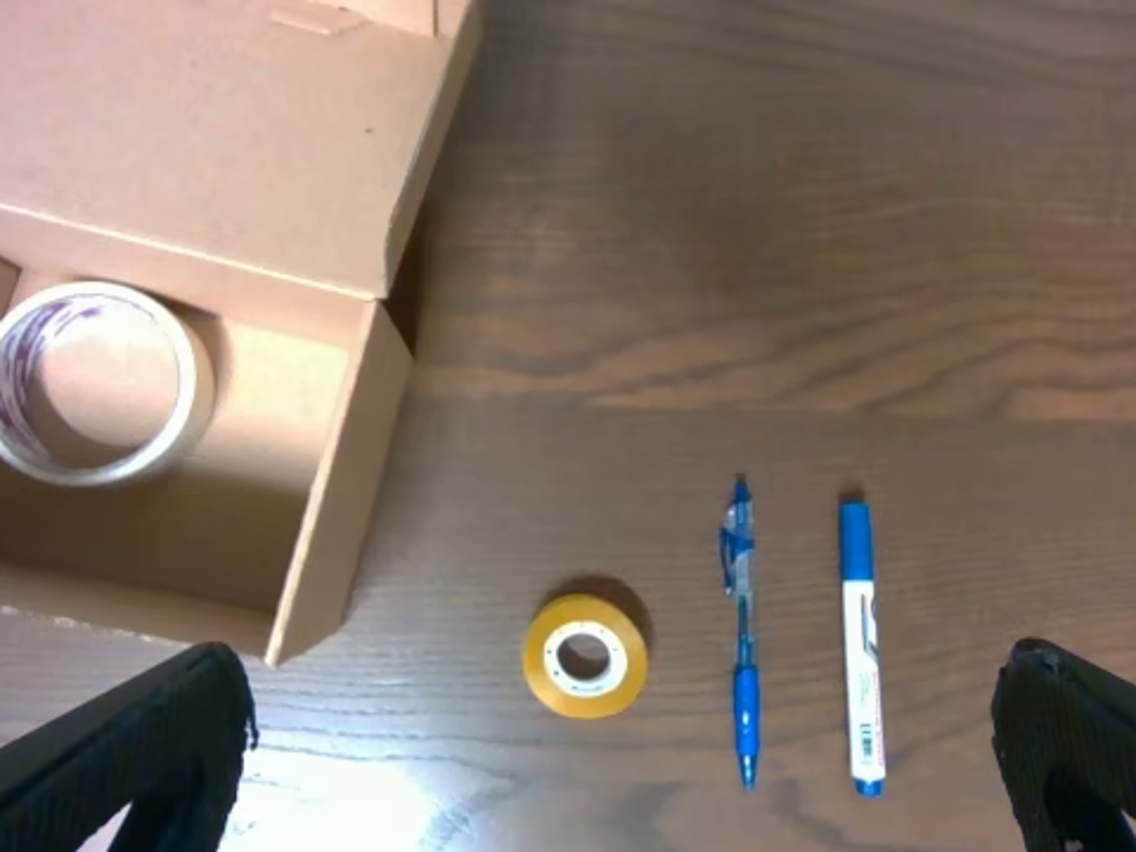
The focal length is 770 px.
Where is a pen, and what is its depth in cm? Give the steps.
Position in the image: (855, 533)
Edge pixels: (854, 500), (868, 795)
Apparent size = √((868 − 854)² + (795 − 500)²) = 295 px
True size ≈ 14.0 cm
Depth = focal length × true size ÷ apparent size = 770 × 14.0 ÷ 295 = 36.5 cm
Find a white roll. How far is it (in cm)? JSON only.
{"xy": [88, 299], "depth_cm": 34.0}
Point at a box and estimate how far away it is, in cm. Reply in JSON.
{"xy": [166, 145], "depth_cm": 28.6}
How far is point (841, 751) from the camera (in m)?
0.38
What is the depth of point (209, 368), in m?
0.36
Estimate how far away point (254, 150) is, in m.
0.29
